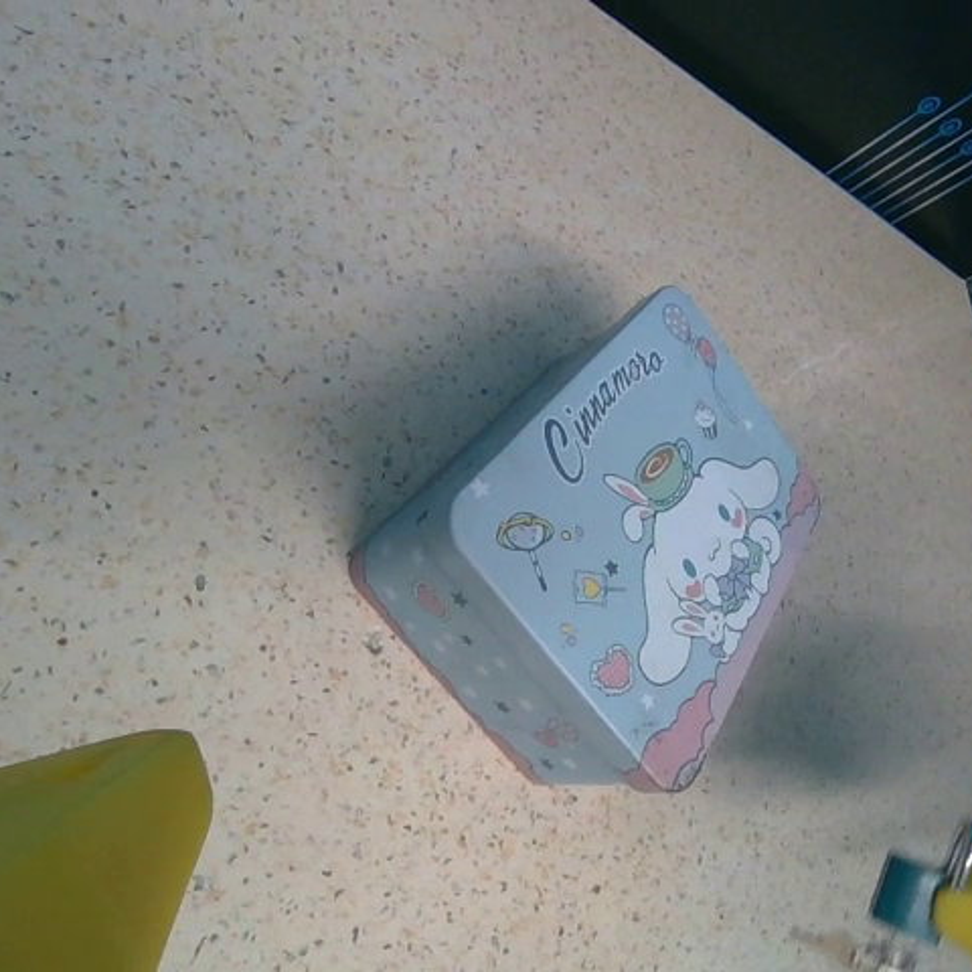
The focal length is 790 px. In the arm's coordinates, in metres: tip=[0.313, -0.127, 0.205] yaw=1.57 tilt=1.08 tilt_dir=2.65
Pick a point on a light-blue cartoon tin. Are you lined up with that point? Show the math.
Light-blue cartoon tin: at (588, 576)
Spot straight below the gripper: (150, 802)
Error right in the picture ≈ 0.101 m
Error up in the picture ≈ 0.072 m
Picture right, in the arm's axes = (cos(yaw), sin(yaw)) = (cos(1.57), sin(1.57)) = (0.001, 1.000)
Picture up, in the arm's axes = (-sin(yaw), cos(yaw)) = (-1.000, 0.001)
Move = error right * picture right + error up * picture up = 0.101 * (0.001, 1.000) + 0.072 * (-1.000, 0.001) = (-0.072, 0.101) m
Target = tip + move = (0.313, -0.127) + (-0.072, 0.101) = (0.241, -0.026) m
Distance to move = sqrt((-0.072)^2 + 0.101^2) = 0.124 m
Lined up (within 0.02 m)? 0.124 >= 0.02, so no
